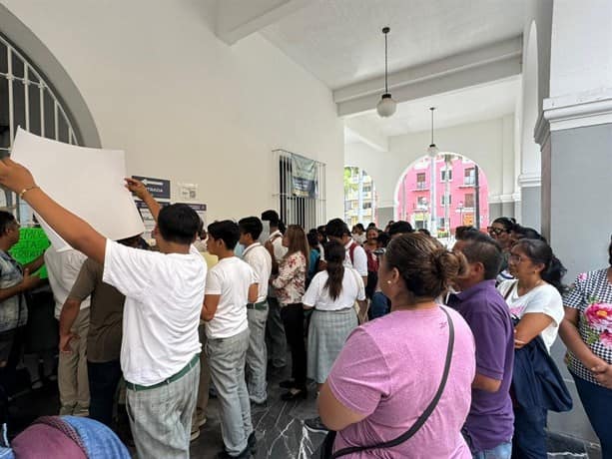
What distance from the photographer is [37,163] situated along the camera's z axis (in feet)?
3.62

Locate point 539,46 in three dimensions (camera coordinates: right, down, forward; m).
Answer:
(1.88, -1.48, 2.58)

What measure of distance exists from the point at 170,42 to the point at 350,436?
4045 millimetres

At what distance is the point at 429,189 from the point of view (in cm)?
2236

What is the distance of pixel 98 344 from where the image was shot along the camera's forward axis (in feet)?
5.30

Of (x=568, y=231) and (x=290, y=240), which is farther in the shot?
(x=290, y=240)

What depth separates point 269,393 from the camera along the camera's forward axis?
107 inches

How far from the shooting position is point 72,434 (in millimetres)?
528

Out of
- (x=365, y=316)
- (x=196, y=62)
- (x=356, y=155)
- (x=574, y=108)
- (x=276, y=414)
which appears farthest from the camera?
(x=356, y=155)

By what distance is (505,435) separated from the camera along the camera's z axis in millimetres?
1178

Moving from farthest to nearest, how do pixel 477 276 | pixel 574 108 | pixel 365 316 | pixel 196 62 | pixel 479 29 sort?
pixel 479 29 → pixel 196 62 → pixel 365 316 → pixel 574 108 → pixel 477 276

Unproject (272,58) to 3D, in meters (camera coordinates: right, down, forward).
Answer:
(-0.54, -2.71, 5.07)

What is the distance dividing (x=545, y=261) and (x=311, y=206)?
15.3 ft

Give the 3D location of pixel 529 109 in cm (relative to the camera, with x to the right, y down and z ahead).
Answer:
(303, -163, 433)

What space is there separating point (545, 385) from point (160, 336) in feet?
5.50

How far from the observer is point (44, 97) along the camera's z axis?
2.84 m

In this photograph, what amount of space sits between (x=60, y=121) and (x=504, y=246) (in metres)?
4.24

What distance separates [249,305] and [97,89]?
94.4 inches

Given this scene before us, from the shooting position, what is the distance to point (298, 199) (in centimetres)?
572

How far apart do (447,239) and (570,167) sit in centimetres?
1203

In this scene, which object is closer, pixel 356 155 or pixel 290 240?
pixel 290 240

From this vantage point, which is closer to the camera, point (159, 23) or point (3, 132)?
point (3, 132)

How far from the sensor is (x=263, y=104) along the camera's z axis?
4880 mm
